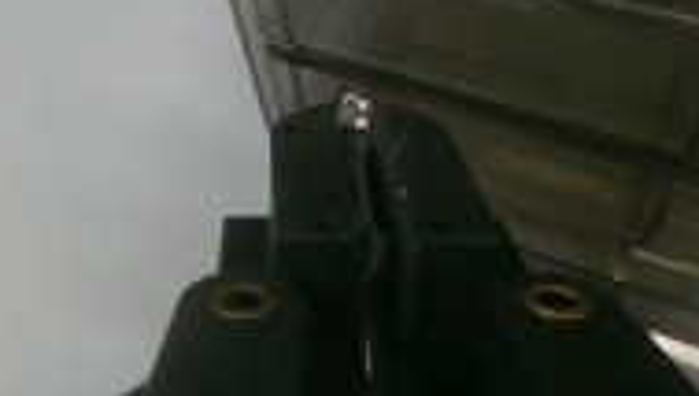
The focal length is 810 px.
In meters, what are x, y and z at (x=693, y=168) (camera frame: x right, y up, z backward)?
(0.056, 0.005, -0.137)

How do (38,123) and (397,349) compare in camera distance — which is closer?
(397,349)

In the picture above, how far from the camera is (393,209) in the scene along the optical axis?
86mm

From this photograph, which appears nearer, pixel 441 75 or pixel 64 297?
pixel 441 75

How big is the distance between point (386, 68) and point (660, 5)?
2.07 inches

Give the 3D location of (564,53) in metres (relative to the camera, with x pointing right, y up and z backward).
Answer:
(0.033, 0.023, -0.128)

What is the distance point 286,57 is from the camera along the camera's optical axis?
15.7 cm

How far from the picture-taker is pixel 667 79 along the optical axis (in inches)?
4.85

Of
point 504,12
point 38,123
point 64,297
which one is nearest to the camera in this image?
point 504,12

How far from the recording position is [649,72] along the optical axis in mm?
123

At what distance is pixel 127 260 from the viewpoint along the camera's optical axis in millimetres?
217

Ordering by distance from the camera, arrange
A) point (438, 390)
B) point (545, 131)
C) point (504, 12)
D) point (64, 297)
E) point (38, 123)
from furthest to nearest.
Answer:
point (38, 123) → point (64, 297) → point (545, 131) → point (504, 12) → point (438, 390)

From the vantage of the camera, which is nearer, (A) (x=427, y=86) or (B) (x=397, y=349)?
(B) (x=397, y=349)

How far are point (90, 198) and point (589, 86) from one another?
14.9cm

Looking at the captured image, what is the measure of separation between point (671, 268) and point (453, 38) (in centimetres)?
8.6

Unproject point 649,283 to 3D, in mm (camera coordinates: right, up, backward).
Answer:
(68, -19, -192)

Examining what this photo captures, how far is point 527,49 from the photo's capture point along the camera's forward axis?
0.427 feet

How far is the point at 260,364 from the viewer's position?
0.213ft

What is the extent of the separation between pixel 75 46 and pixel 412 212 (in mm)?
203

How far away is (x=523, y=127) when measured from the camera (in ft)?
0.482

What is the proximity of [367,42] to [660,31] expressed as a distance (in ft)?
0.168

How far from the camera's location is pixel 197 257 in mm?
215
